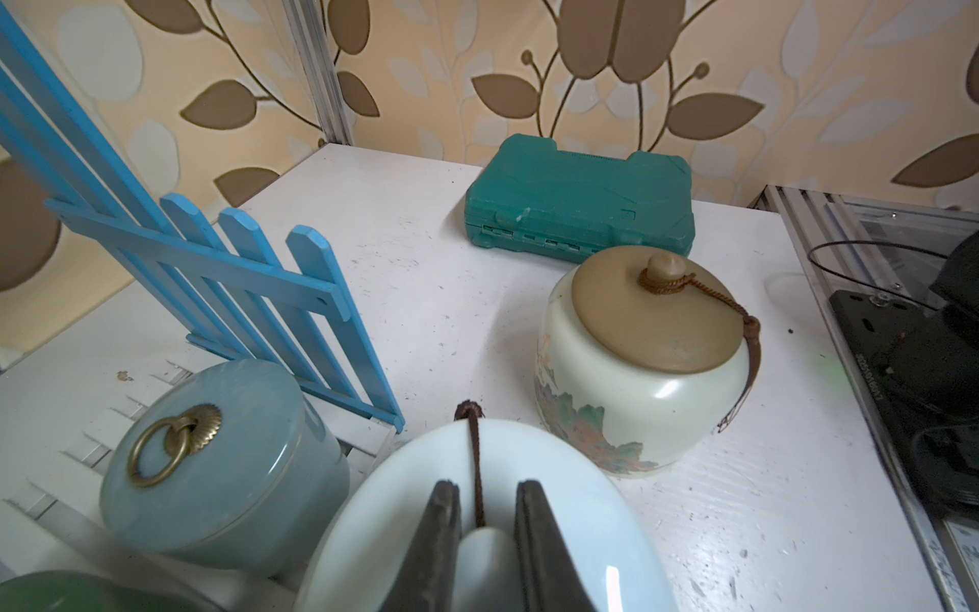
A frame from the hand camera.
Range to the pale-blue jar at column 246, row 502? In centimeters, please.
Roughly 14.0 cm.
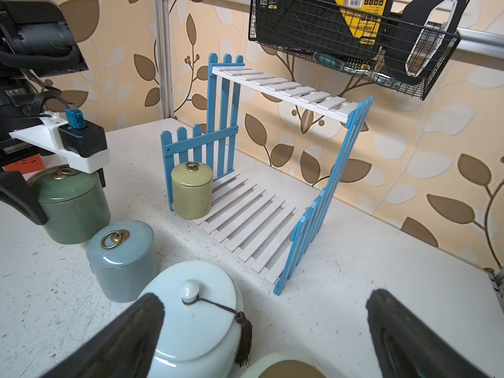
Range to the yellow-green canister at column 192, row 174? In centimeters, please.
Roughly 40.9 cm.
